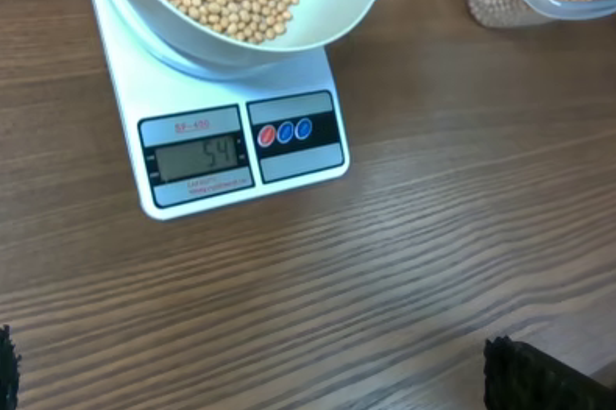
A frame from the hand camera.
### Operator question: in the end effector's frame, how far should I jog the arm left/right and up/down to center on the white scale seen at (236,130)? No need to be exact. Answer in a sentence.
To line the gripper up with the white scale seen at (236,130) in its own frame, it should move 2 centimeters to the left and 4 centimeters down.

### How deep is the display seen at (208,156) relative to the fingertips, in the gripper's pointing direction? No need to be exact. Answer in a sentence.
The axial distance from the jaws to the display seen at (208,156) is 22 centimeters.

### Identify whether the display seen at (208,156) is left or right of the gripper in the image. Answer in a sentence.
The display seen at (208,156) is positioned to the gripper's left.

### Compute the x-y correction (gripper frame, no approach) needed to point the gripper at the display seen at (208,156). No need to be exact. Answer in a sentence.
To line the gripper up with the display seen at (208,156) in its own frame, it should move 3 centimeters to the left and 5 centimeters down.

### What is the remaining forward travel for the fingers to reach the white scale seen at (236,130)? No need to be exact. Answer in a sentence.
In the pointing direction, the distance still to close between the jaws and the white scale seen at (236,130) is 24 centimeters.

